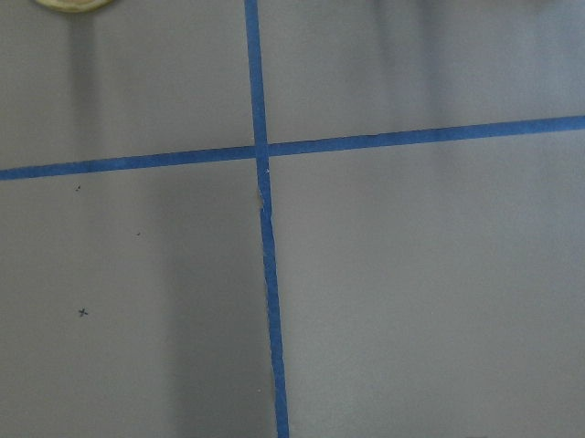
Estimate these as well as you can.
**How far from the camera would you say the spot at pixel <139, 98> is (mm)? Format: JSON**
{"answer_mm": 347}

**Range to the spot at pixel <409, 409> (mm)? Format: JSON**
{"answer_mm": 339}

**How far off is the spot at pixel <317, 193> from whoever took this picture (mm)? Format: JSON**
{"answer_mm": 337}

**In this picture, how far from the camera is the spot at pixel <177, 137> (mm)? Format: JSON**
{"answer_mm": 346}

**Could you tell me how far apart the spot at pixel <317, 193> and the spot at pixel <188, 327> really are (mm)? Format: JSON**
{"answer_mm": 155}

